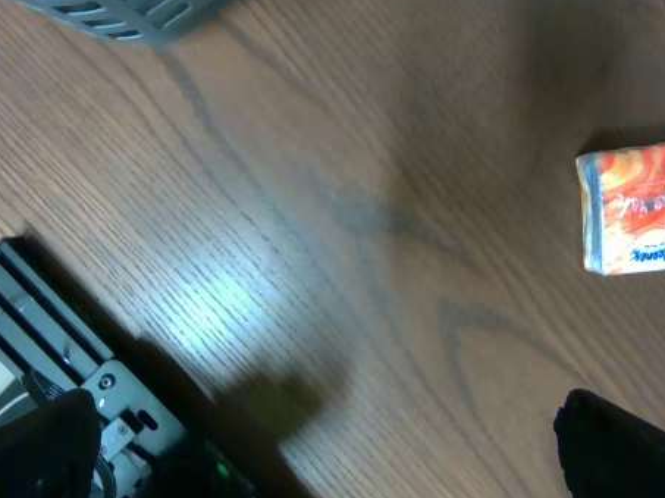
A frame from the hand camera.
tool tip to the orange packet at pixel [631, 177], distance please
Roughly is fine. Reply in plain English.
=> About 261 mm straight-line.
